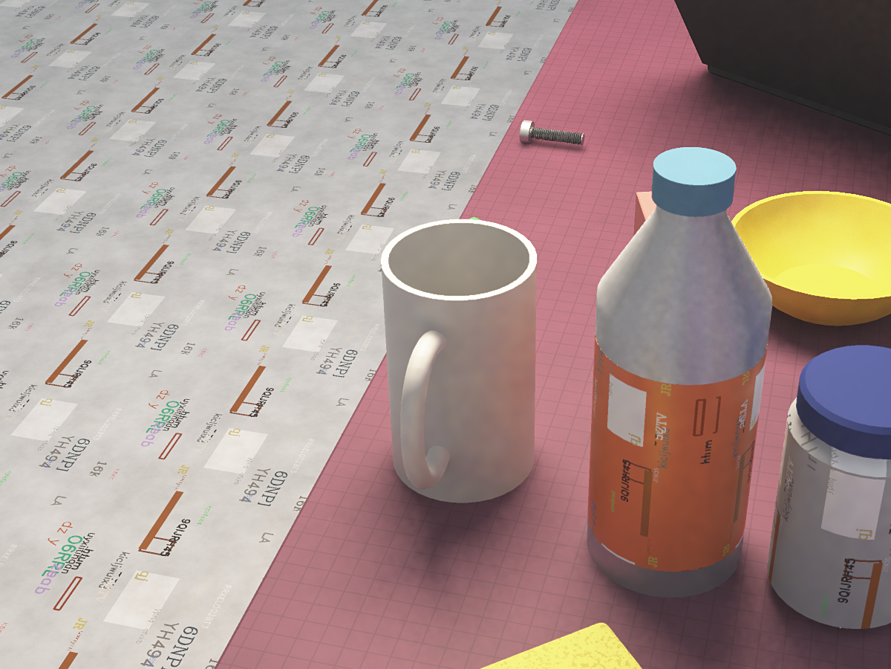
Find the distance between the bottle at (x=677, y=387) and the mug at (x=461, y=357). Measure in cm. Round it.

It's about 11 centimeters.

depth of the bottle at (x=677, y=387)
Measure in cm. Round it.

I'd estimate 53 centimeters.

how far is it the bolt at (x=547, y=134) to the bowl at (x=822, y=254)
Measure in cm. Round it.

About 22 centimeters.

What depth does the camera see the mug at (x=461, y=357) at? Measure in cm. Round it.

Around 60 centimeters.

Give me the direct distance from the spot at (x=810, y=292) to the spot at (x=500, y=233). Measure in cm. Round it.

It's about 18 centimeters.

